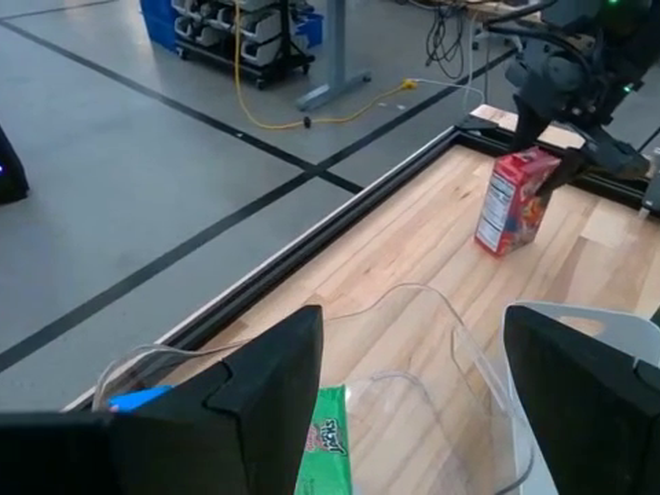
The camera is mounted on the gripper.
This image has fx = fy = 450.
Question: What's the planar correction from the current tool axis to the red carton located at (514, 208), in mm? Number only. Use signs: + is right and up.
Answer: 144, -69

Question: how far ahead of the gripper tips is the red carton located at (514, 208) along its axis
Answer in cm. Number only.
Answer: 38.9

